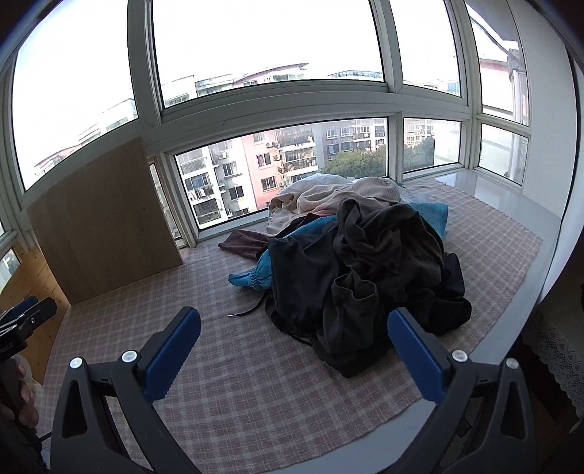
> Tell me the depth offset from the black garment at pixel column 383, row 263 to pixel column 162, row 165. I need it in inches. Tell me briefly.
Estimated 8.8in.
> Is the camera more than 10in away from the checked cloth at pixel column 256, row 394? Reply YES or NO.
YES
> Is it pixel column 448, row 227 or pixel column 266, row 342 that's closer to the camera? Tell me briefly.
It's pixel column 266, row 342.
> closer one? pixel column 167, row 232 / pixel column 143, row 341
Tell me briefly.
Pixel column 143, row 341 is closer to the camera.
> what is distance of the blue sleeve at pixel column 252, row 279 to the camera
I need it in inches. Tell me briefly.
17.8in.
